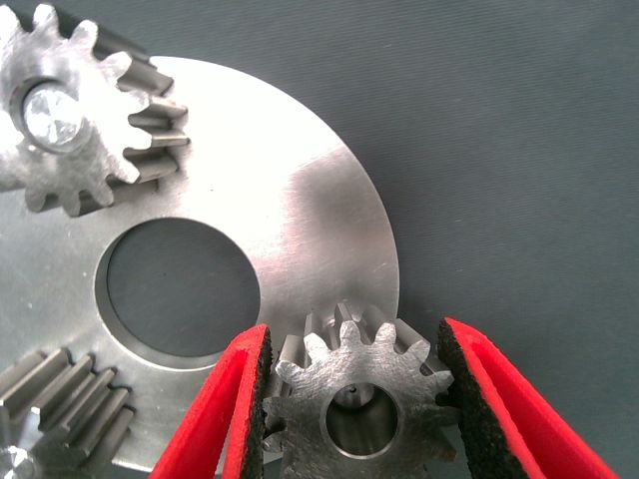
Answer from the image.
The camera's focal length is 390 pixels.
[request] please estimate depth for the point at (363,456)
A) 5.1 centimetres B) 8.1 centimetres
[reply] B) 8.1 centimetres
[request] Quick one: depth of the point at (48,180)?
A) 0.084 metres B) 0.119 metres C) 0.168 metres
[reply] A) 0.084 metres
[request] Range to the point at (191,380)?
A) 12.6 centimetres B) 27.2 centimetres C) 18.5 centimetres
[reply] A) 12.6 centimetres
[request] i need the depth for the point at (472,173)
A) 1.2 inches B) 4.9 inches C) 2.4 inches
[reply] B) 4.9 inches
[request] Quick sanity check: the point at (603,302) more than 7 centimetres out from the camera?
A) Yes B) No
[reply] A) Yes
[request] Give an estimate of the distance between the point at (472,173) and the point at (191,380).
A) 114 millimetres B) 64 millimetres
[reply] A) 114 millimetres
